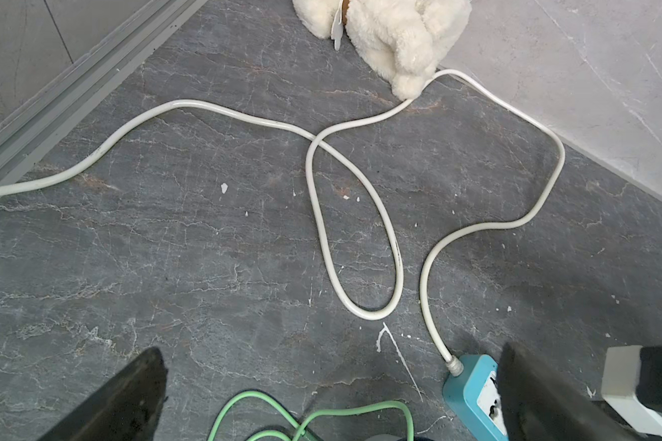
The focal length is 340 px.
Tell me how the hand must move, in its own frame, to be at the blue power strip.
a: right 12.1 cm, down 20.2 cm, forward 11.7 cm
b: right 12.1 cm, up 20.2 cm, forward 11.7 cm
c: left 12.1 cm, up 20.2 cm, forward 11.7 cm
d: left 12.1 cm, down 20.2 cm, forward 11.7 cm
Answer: a
